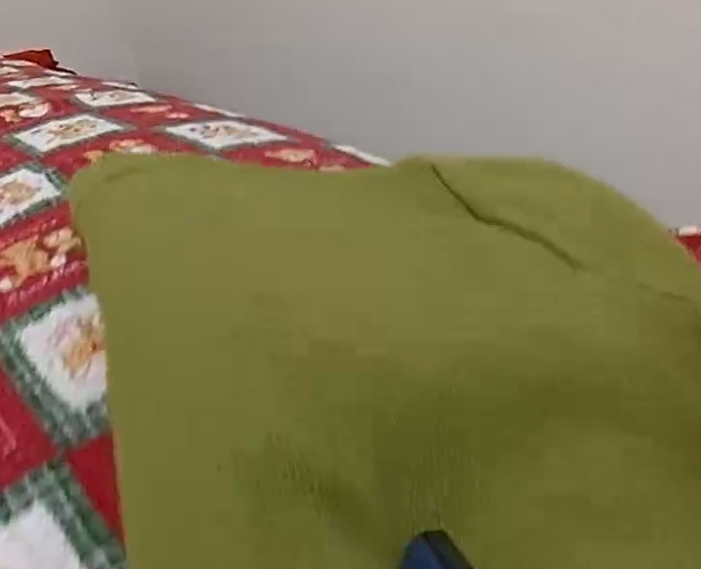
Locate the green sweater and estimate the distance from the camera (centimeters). [396, 399], 13.1 centimeters
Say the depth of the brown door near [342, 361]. I can't tell, because I don't see any brown door.
